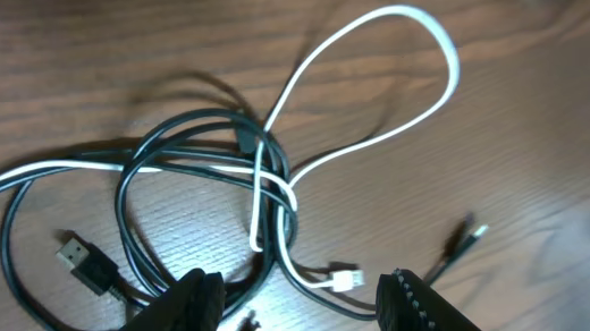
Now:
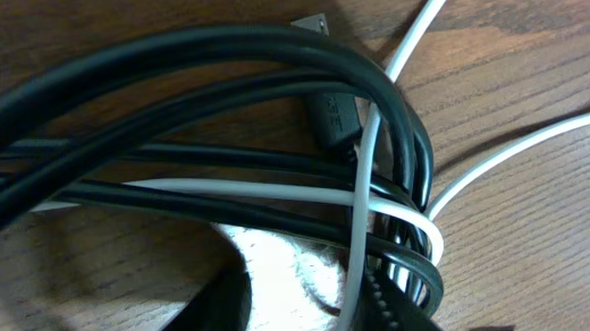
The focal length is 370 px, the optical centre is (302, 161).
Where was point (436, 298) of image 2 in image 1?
[296, 220]
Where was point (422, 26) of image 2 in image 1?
[278, 110]
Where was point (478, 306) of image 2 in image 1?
[331, 246]
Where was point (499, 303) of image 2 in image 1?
[344, 245]
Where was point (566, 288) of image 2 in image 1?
[383, 242]
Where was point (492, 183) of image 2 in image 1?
[322, 175]
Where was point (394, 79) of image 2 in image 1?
[269, 128]
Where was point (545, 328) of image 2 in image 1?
[378, 269]
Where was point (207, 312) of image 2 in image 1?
on the gripper
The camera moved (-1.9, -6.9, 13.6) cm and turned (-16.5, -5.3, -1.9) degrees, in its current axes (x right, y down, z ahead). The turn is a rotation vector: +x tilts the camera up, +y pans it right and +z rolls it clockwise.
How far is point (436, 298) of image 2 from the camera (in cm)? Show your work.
Same point in image 1: (296, 220)
Lens distortion: small
Corrected for the turn = (296, 220) rotated by (16.5, 5.3, 1.9) degrees = (330, 113)
Parallax in y = 113 - 298 = -185 px
Pixels from centre = 113 - 161 = -48 px
Depth = (focal length × move down - pixels from centre × move ahead) / parallax = (370 × (-6.9) - (-48) × 13.6) / (-185) = (-2553 - (-652.8)) / (-185) = -1900.2 / (-185) = 10.3 cm
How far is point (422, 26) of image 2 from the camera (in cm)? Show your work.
Same point in image 1: (278, 110)
Lens distortion: small
Corrected for the turn = (278, 110) rotated by (16.5, 5.3, 1.9) degrees = (316, -7)
Parallax in x = 316 - 422 = -106 px
Pixels from centre = 316 - 302 = 14 px
Depth = (focal length × move right - pixels from centre × move ahead) / parallax = (370 × (-1.9) - 14 × 13.6) / (-106) = (-703 - 190.4) / (-106) = -893.4 / (-106) = 8.4 cm
